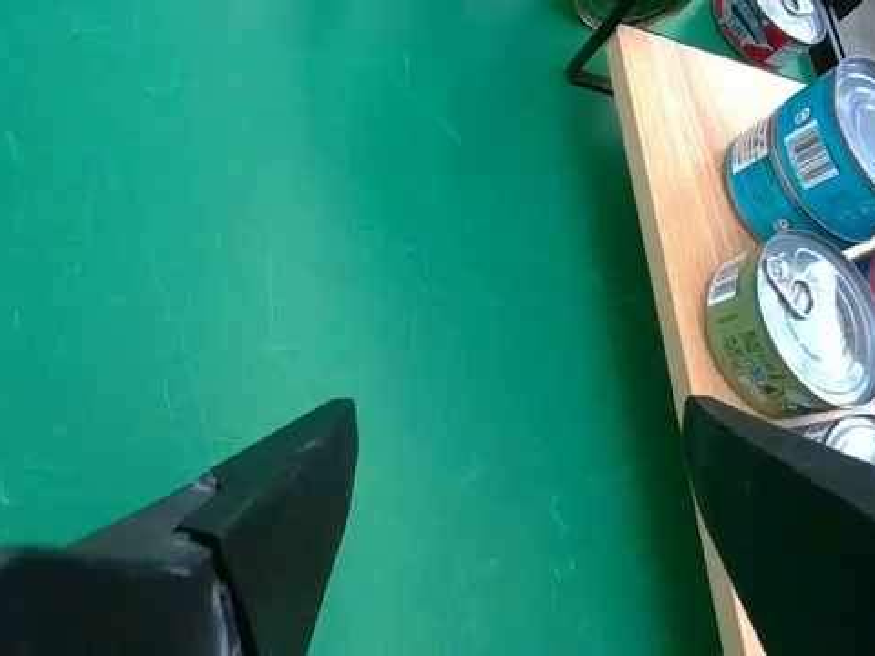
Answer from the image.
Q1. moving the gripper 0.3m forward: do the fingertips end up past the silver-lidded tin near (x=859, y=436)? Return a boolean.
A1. true

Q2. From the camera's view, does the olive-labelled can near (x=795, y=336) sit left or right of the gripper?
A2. right

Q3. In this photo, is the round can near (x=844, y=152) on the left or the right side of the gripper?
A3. right

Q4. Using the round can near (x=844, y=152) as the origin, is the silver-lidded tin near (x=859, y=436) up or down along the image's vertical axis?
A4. down

